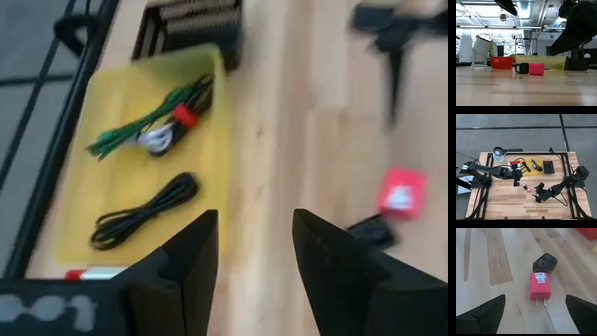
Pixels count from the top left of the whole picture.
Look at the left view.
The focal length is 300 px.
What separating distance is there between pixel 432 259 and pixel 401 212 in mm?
53

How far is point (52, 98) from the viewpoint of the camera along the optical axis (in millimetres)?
1862

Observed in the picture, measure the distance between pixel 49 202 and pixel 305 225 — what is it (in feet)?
1.461

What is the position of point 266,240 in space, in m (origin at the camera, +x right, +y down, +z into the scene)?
(0.046, 0.078, 0.323)

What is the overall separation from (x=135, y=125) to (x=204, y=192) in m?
0.125

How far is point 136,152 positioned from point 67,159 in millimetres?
121

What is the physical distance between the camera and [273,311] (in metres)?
0.295

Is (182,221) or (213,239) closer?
(213,239)

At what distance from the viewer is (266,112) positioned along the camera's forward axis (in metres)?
0.383

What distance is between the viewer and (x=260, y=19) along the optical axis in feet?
1.461

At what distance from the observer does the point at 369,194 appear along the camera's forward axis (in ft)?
1.009

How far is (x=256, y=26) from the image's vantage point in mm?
442

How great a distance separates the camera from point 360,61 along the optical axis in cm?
36.9

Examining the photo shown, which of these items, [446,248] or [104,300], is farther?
[446,248]

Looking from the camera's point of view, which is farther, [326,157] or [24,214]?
[24,214]

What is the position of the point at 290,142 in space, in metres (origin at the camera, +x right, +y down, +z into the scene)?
(0.079, -0.030, 0.357)

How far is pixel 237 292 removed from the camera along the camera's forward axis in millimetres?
312

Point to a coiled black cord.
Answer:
(145,212)
